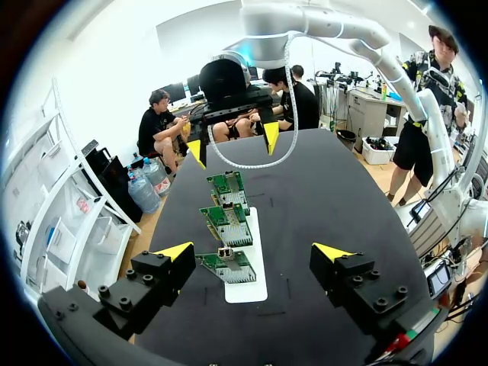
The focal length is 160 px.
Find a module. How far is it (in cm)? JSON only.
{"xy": [227, 183], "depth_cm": 29.8}
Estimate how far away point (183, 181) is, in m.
0.557
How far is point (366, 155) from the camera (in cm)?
154.9
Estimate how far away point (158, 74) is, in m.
2.023
